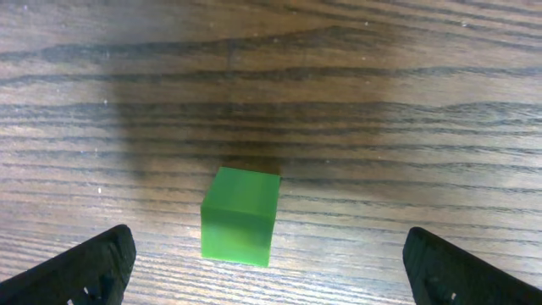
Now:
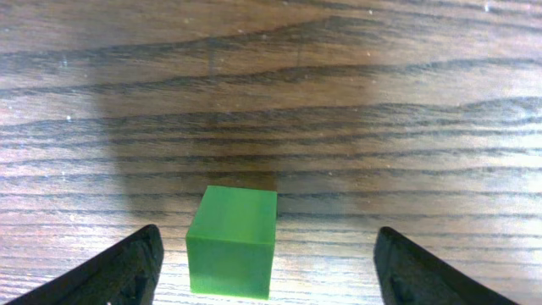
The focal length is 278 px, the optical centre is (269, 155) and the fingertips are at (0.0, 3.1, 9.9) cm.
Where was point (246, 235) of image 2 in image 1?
[252, 208]
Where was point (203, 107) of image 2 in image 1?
[220, 98]
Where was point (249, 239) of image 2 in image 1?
[254, 211]
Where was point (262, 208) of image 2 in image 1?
[266, 189]
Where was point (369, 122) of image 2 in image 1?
[363, 117]
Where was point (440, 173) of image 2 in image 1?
[424, 166]
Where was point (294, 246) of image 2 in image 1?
[292, 227]
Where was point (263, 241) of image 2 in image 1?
[265, 213]
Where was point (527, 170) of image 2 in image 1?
[501, 167]
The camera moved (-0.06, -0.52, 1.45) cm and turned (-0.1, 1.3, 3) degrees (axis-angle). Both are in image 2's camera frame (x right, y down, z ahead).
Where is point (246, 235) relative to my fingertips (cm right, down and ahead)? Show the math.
Match in image 1: (252, 208)
Lens distortion: small
Without the rotation = (252, 208) rotated by (0.1, -1.3, -3) degrees = (248, 209)
Parallax in y = 209 - 235 = -26 px
Pixels from centre = 209 - 155 = 54 px
Depth = (focal length · move down - pixels from centre · move ahead) / parallax = (278 · (-0.52) - 54 · 1.45) / (-26) = (-144.56 - 78.3) / (-26) = -222.86 / (-26) = 8.6 cm
Right of the camera = (x - centre x) · depth / focal length = (246 - 269) · 8.6 / 278 = -0.7 cm
Down from the camera = (y - centre y) · depth / focal length = (235 - 155) · 8.6 / 278 = 2.5 cm
Offset = (right, down, depth) - fingertips = (-0.7, 2.5, 8.6) - (0.0, 3.1, 9.9) = (-0.7, -0.6, -1.3) cm
Between the fingers? maybe
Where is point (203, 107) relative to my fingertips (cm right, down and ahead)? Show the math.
Match in image 1: (220, 98)
Lens distortion: small
Without the rotation = (220, 98) rotated by (0.1, -1.3, -3) degrees = (211, 100)
Parallax in x = 211 - 203 = 8 px, too small to triangulate
Estimated depth ≈ 8.8 cm
Right of the camera = (x - centre x) · depth / focal length = (203 - 269) · 8.8 / 278 = -2.1 cm
Down from the camera = (y - centre y) · depth / focal length = (107 - 155) · 8.8 / 278 = -1.5 cm
Offset = (right, down, depth) - fingertips = (-2.1, -1.5, 8.8) - (0.0, 3.1, 9.9) = (-2.1, -4.6, -1.1) cm
Between the fingers? no
